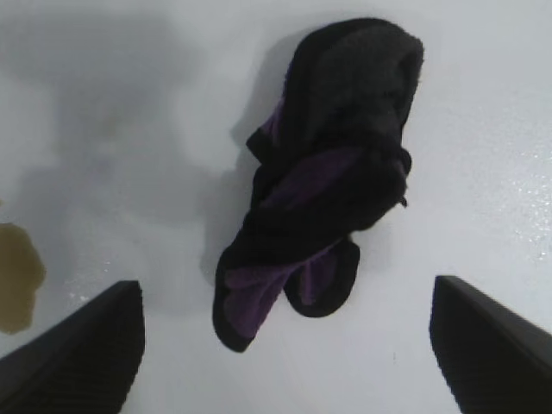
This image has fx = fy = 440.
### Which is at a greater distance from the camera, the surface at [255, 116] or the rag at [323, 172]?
The surface at [255, 116]

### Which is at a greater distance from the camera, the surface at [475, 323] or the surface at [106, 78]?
The surface at [106, 78]

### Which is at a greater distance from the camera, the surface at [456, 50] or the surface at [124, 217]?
The surface at [124, 217]

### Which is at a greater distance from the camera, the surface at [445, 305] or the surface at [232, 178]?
The surface at [232, 178]

